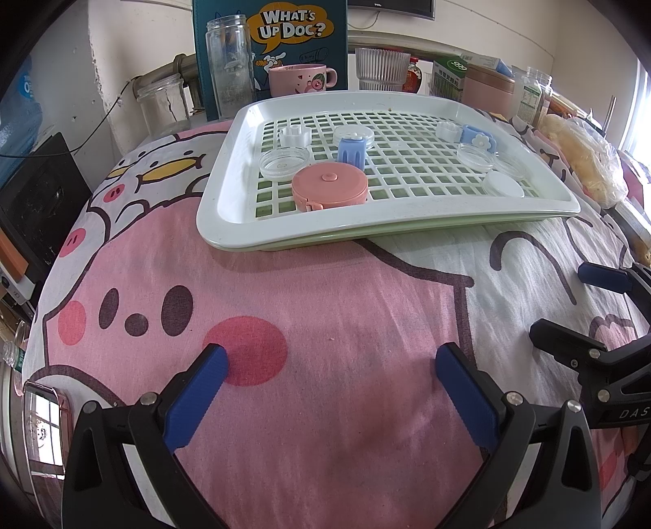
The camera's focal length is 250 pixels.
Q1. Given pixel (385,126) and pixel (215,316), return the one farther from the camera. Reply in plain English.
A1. Pixel (385,126), by depth.

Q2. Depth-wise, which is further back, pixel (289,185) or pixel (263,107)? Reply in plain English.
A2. Pixel (263,107), by depth.

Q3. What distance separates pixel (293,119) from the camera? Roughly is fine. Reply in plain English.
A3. It's about 262mm away.

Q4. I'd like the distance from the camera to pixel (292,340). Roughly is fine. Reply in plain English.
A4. I'd estimate 118mm.

